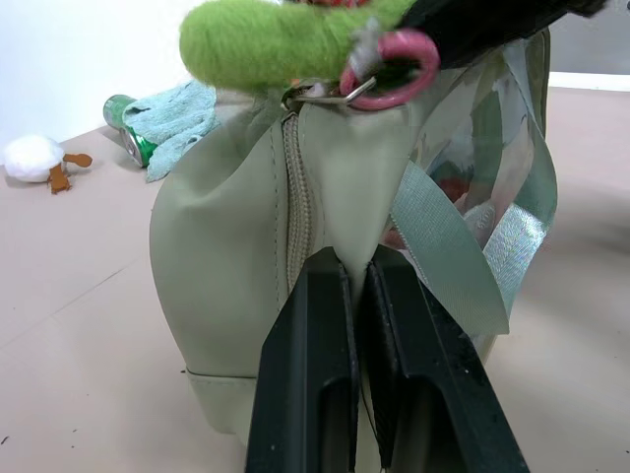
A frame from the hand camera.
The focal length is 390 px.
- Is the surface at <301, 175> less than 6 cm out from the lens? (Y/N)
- N
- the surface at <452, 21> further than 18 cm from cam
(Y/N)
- N
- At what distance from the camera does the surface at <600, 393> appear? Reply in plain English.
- I'd estimate 19.1 cm.
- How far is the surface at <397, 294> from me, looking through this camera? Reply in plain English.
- It's about 7.1 cm away.
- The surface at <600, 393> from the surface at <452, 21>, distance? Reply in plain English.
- 20.0 cm
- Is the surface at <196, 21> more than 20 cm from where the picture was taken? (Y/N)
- N
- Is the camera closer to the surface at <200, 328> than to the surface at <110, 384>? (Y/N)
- Y
